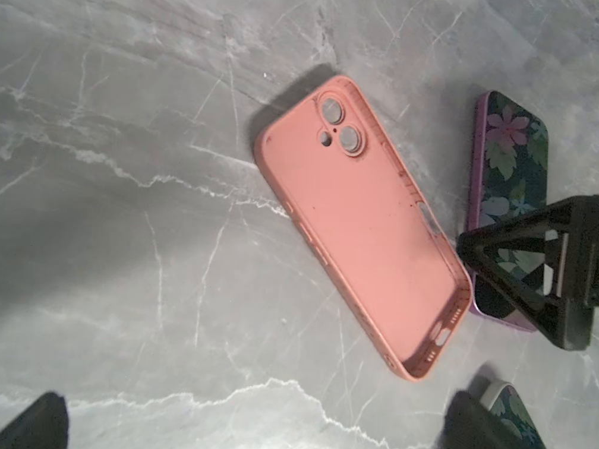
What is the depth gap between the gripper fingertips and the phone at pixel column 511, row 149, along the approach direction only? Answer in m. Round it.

Roughly 0.20 m.

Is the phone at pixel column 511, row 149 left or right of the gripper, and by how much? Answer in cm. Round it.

Just about 18 cm to the right.

